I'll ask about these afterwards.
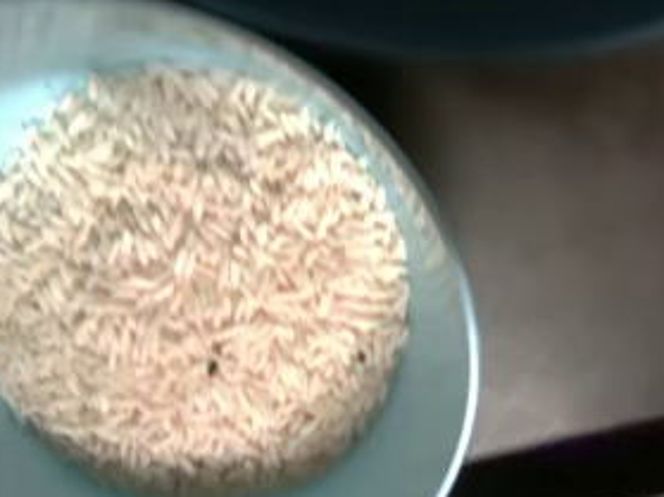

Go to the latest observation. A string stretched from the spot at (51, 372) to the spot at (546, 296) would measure 0.109 meters.
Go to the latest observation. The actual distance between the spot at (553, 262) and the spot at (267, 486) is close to 0.080 meters.
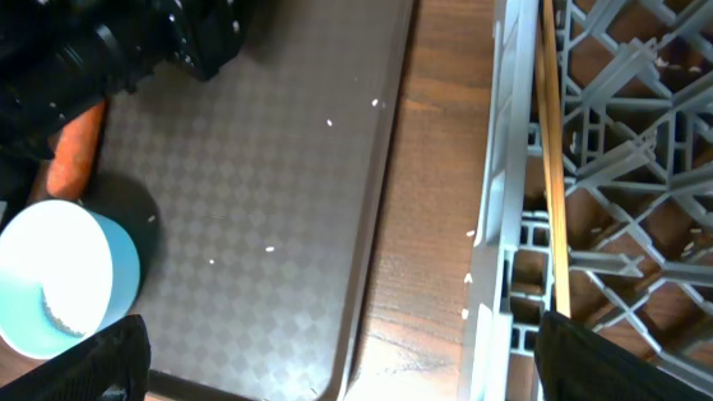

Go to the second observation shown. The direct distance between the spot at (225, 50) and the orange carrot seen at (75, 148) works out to 0.176 meters.
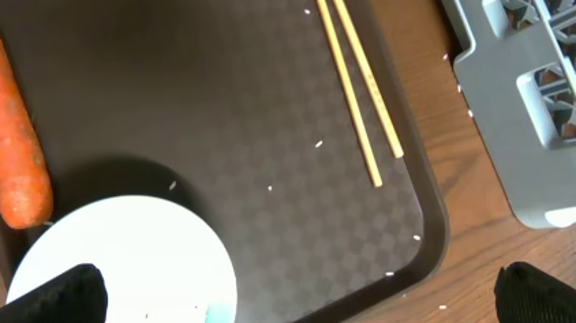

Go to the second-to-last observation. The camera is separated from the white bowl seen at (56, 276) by 0.349 meters.
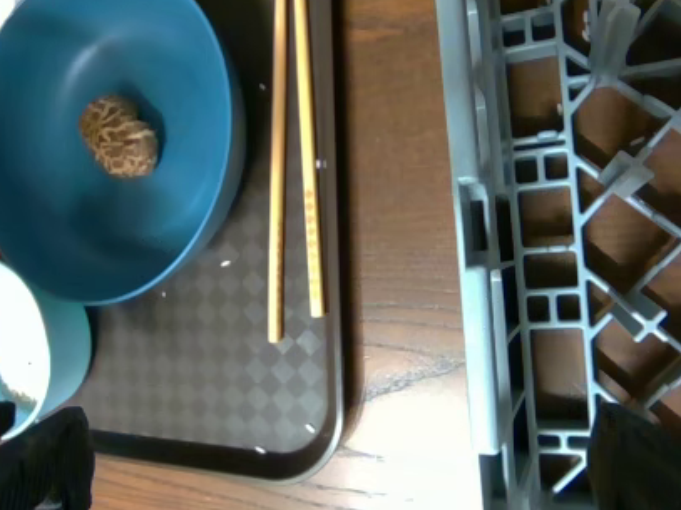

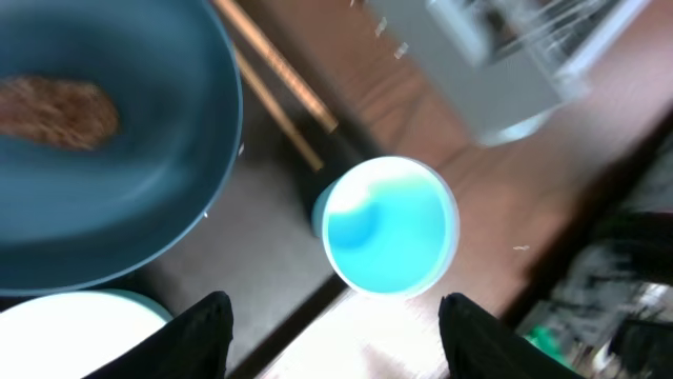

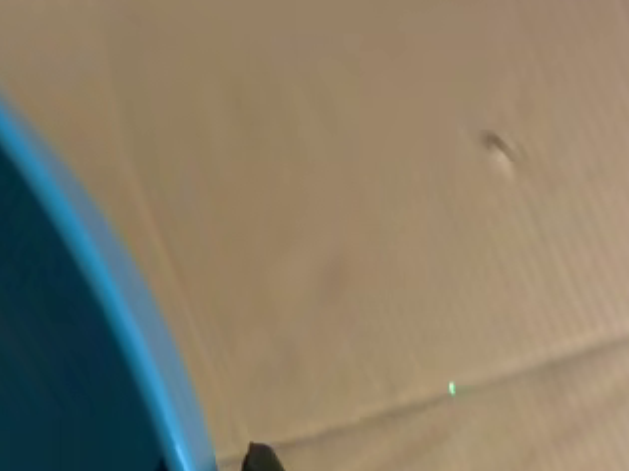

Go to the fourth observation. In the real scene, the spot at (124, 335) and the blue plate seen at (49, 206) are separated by 0.104 meters, point to point.
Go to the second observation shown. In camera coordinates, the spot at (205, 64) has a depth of 0.276 meters.
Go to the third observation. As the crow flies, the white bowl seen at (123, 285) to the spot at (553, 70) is 0.336 meters.
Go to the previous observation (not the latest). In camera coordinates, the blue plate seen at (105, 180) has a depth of 0.222 meters.
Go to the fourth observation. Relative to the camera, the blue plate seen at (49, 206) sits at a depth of 0.375 meters.
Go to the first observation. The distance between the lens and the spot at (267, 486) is 0.171 meters.
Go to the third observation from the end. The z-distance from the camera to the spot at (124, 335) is 0.369 meters.
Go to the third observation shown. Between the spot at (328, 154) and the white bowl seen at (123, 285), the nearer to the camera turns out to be the white bowl seen at (123, 285).
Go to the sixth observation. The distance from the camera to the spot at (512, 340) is 0.362 meters.
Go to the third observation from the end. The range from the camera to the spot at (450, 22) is 0.189 meters.
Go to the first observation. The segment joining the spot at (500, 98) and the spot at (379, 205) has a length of 0.034 meters.
